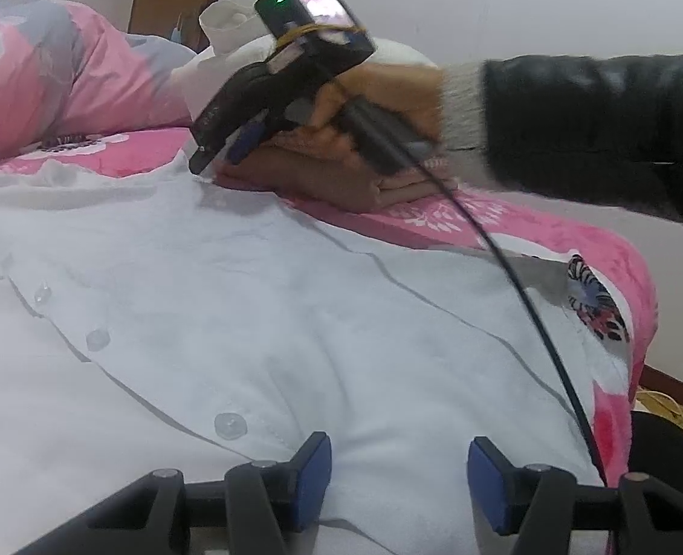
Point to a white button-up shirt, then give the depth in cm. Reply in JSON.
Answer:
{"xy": [214, 321], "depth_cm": 21.2}

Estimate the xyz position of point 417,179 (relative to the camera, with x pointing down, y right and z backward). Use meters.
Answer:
(-0.107, 0.080, -0.477)

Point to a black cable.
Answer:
[529,303]

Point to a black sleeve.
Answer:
(668, 127)

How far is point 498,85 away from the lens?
268mm

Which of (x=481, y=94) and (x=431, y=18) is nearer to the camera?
(x=481, y=94)

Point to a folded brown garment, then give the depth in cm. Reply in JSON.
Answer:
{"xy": [335, 176], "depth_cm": 44.6}

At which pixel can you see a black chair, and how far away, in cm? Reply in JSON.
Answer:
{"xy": [674, 448], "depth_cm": 19.1}

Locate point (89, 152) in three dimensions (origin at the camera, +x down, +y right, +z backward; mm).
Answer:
(-198, -381, -589)

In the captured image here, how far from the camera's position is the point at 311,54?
296 millimetres

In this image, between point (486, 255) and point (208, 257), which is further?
point (486, 255)

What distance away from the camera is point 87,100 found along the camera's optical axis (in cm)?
66.7

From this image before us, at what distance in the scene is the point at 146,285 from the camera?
0.798 ft

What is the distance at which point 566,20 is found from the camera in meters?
0.999

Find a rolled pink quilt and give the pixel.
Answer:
(3, 79)

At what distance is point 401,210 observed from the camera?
450 millimetres

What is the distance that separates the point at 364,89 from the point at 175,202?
182 mm

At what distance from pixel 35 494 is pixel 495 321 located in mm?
234

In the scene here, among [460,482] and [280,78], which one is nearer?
[460,482]

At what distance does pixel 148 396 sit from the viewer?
0.520 feet

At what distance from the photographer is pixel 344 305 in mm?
240

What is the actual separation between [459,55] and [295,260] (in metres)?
1.183

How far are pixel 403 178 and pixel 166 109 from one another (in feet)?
2.010
